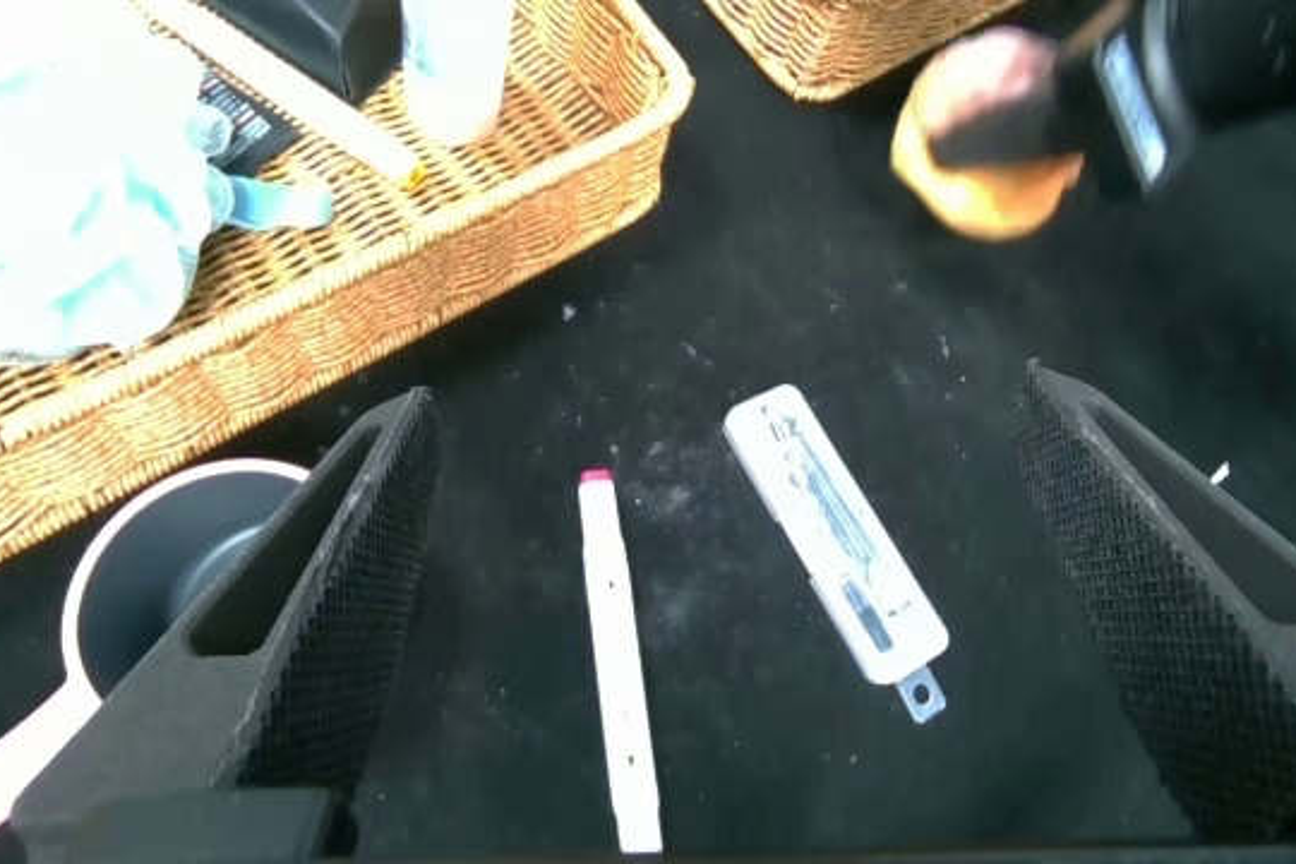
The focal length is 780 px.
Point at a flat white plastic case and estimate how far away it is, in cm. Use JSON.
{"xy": [836, 553], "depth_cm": 31.1}
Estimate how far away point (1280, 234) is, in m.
0.439
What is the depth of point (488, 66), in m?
0.313
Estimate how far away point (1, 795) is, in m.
0.200
